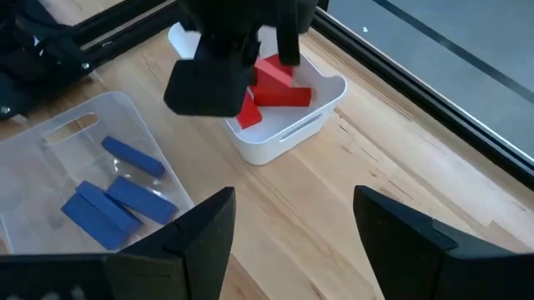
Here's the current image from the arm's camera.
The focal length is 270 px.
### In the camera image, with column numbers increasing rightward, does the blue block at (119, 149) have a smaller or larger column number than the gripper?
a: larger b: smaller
b

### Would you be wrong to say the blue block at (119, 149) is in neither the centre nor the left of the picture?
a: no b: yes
b

